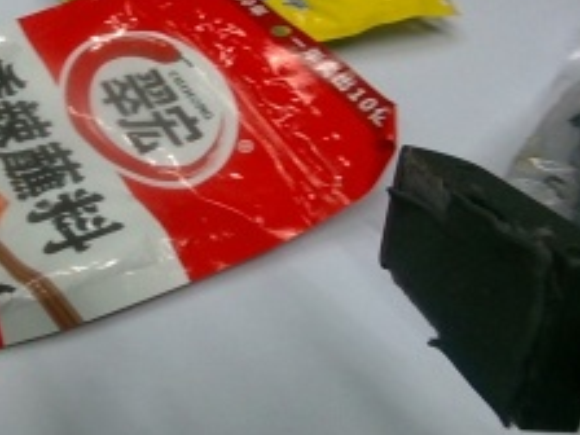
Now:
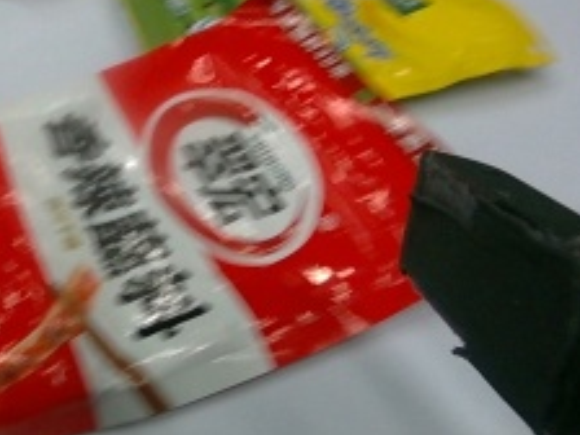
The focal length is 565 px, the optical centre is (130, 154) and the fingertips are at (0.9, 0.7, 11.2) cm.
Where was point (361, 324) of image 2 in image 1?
[277, 242]
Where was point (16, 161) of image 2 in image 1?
out of view
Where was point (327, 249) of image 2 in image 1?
[244, 174]
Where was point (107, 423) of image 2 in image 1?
[13, 338]
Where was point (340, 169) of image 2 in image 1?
[261, 102]
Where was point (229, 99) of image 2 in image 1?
[148, 40]
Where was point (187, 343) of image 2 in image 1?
[98, 258]
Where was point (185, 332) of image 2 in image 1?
[95, 248]
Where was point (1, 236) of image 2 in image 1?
out of view
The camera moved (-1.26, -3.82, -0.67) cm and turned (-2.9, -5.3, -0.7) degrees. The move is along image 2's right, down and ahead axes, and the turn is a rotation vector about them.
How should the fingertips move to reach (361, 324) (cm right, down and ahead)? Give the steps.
Same point in image 1: (277, 242)
Lens distortion: small
With the camera's turn undone = (277, 242) rotated by (2.9, 5.3, 0.7) degrees = (332, 217)
Shift in y = 217 - 324 = -107 px
Pixels from centre = 217 - 154 = 63 px
Depth = (focal length * move down - pixels from centre * move ahead) / shift = (565 * (-3.82) - 63 * (-0.67)) / (-107) = (-2158.3 - (-42.21)) / (-107) = -2116.09 / (-107) = 19.8 cm
Right of the camera = (x - centre x) * depth / focal length = (361 - 130) * 19.8 / 565 = 8.1 cm
Down from the camera = (y - centre y) * depth / focal length = (324 - 154) * 19.8 / 565 = 6.0 cm
From the fingertips = (right, down, depth) - fingertips = (8.1, 6.0, 19.8) - (0.9, 0.7, 11.2) = (7.2, 5.3, 8.6) cm
Between the fingers? no
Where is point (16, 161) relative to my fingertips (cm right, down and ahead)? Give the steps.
Same point in image 1: out of view, so can't triangulate
Depth by eye: about 22.9 cm
Right of the camera = (x - centre x) * depth / focal length = (16 - 130) * 22.9 / 565 = -4.6 cm
Down from the camera = (y - centre y) * depth / focal length = (161 - 154) * 22.9 / 565 = 0.3 cm
From the fingertips = (right, down, depth) - fingertips = (-4.6, 0.3, 22.9) - (0.9, 0.7, 11.2) = (-5.5, -0.4, 11.7) cm
Between the fingers? no
